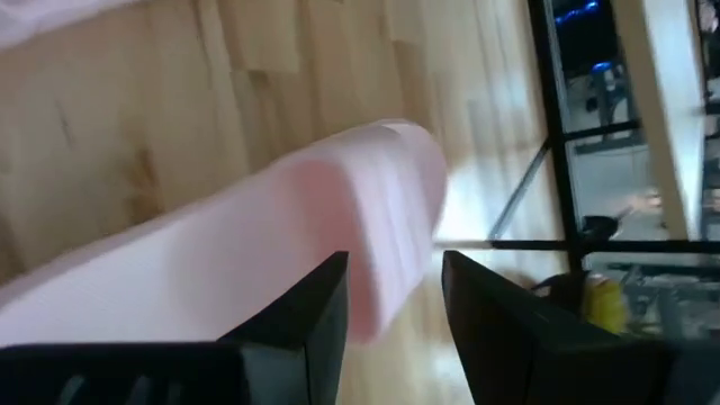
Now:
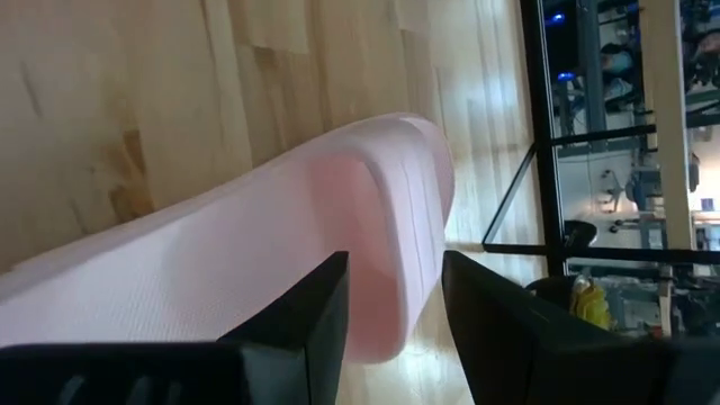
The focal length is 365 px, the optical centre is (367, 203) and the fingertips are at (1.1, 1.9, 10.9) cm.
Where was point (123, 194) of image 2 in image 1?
[136, 201]
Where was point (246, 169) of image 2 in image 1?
[238, 179]
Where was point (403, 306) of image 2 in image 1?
[377, 303]
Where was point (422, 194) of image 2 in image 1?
[400, 197]
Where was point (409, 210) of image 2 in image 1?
[383, 214]
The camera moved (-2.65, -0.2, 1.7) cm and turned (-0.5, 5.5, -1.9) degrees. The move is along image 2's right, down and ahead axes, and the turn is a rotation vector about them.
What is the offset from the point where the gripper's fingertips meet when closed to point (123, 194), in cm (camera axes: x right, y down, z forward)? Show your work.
Match in image 1: (136, 201)
Lens distortion: small
Without the rotation = (136, 201) rotated by (0.5, -5.5, 1.9) degrees = (84, 189)
Shift in x = 84 − 123 = -39 px
Pixels from centre = 84 − 367 = -283 px
Depth = (focal length × move right − pixels from centre × move ahead) / shift = (365 × (-2.65) − (-283) × 1.7) / (-39) = (-967.25 − (-481.1)) / (-39) = -486.15 / (-39) = 12.5 cm
Right of the camera = (x − centre x) × depth / focal length = (123 − 367) × 12.5 / 365 = -8.4 cm
Down from the camera = (y − centre y) × depth / focal length = (194 − 203) × 12.5 / 365 = -0.3 cm
Offset = (right, down, depth) − fingertips = (-8.4, -0.3, 12.5) − (1.1, 1.9, 10.9) = (-9.5, -2.2, 1.6) cm
Between the fingers? no
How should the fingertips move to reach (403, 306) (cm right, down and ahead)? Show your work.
Match in image 1: (377, 303)
Lens distortion: small
Without the rotation = (377, 303) rotated by (0.5, -5.5, 1.9) degrees = (339, 300)
Shift in x = 339 − 403 = -64 px
Pixels from centre = 339 − 367 = -28 px
Depth = (focal length × move right − pixels from centre × move ahead) / shift = (365 × (-2.65) − (-28) × 1.7) / (-64) = (-967.25 − (-47.6)) / (-64) = -919.65 / (-64) = 14.4 cm
Right of the camera = (x − centre x) × depth / focal length = (403 − 367) × 14.4 / 365 = 1.4 cm
Down from the camera = (y − centre y) × depth / focal length = (306 − 203) × 14.4 / 365 = 4.1 cm
Offset = (right, down, depth) − fingertips = (1.4, 4.1, 14.4) − (1.1, 1.9, 10.9) = (0.3, 2.2, 3.5) cm
Between the fingers? no
